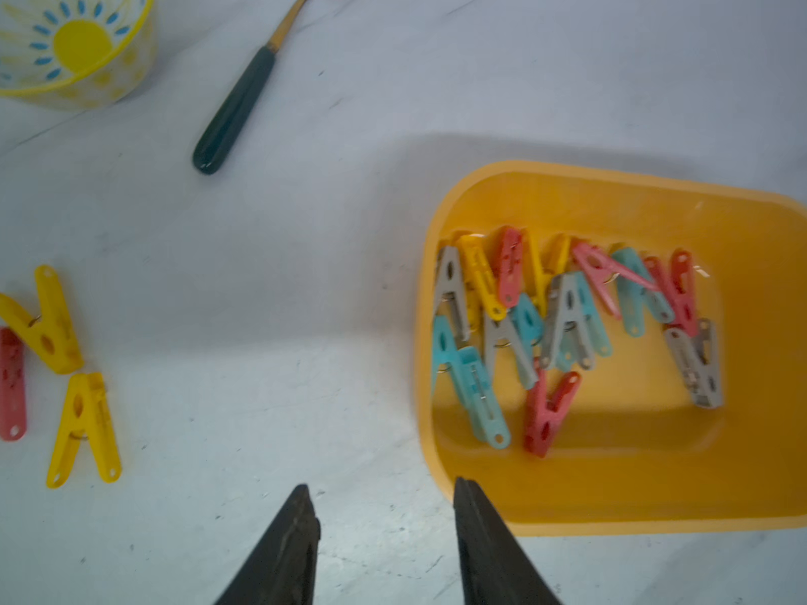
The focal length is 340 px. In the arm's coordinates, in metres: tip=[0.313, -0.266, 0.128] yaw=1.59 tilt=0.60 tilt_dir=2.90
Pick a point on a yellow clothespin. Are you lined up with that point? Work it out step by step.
Yellow clothespin: at (46, 333)
Spot straight below the gripper: (342, 413)
Gap right in the image: about -0.157 m
Gap up in the image: about 0.046 m
Image right, in the arm's axes = (cos(yaw), sin(yaw)) = (cos(1.59), sin(1.59)) = (-0.019, 1.000)
Image up, in the arm's axes = (-sin(yaw), cos(yaw)) = (-1.000, -0.019)
Move = gap right * image right + gap up * image up = -0.157 * (-0.019, 1.000) + 0.046 * (-1.000, -0.019) = (-0.043, -0.158) m
Goal = tip + move = (0.313, -0.266) + (-0.043, -0.158) = (0.270, -0.424) m
Distance to move = sqrt((-0.043)^2 + (-0.158)^2) = 0.164 m
Lined up (within 0.02 m)? 0.164 >= 0.02, so no
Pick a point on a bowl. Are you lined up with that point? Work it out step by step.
Bowl: at (63, 53)
Spot straight below the gripper: (342, 413)
Gap right in the image: about -0.161 m
Gap up in the image: about 0.195 m
Image right, in the arm's axes = (cos(yaw), sin(yaw)) = (cos(1.59), sin(1.59)) = (-0.019, 1.000)
Image up, in the arm's axes = (-sin(yaw), cos(yaw)) = (-1.000, -0.019)
Move = gap right * image right + gap up * image up = -0.161 * (-0.019, 1.000) + 0.195 * (-1.000, -0.019) = (-0.192, -0.165) m
Goal = tip + move = (0.313, -0.266) + (-0.192, -0.165) = (0.121, -0.431) m
Distance to move = sqrt((-0.192)^2 + (-0.165)^2) = 0.253 m
Lined up (within 0.02 m)? 0.253 >= 0.02, so no
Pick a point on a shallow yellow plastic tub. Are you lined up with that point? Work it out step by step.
Shallow yellow plastic tub: at (651, 463)
Spot straight below the gripper: (342, 413)
Gap right in the image: about 0.201 m
Gap up in the image: about -0.036 m
Image right, in the arm's axes = (cos(yaw), sin(yaw)) = (cos(1.59), sin(1.59)) = (-0.019, 1.000)
Image up, in the arm's axes = (-sin(yaw), cos(yaw)) = (-1.000, -0.019)
Move = gap right * image right + gap up * image up = 0.201 * (-0.019, 1.000) + (-0.036) * (-1.000, -0.019) = (0.032, 0.202) m
Goal = tip + move = (0.313, -0.266) + (0.032, 0.202) = (0.345, -0.064) m
Distance to move = sqrt(0.032^2 + 0.202^2) = 0.205 m
Lined up (within 0.02 m)? 0.205 >= 0.02, so no
